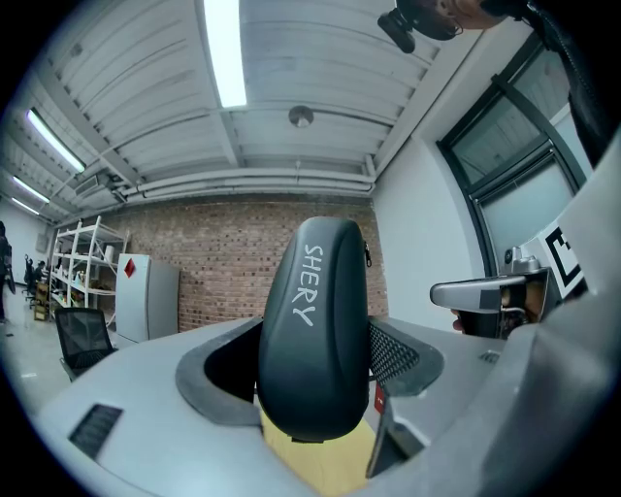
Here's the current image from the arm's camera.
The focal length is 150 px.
Q: Camera distance of pixel (411,302), in m? Number only.
A: 1.30
Q: In the actual world, pixel (283,376) is how far from pixel (407,254), in m? Number only.
A: 1.70
Q: depth from camera for pixel (406,211)
Use m. Number only.
A: 1.42
Q: What's the distance from my viewpoint to pixel (283,376), in m? Number only.
A: 0.06
Q: Estimate the distance between the camera and pixel (397,140). Use m. Number only.
A: 1.25
Q: Which one's further back, pixel (398,124) or pixel (187,188)?
A: pixel (187,188)
Q: How far from pixel (406,211) is pixel (187,188), in m? Number only.
A: 2.62
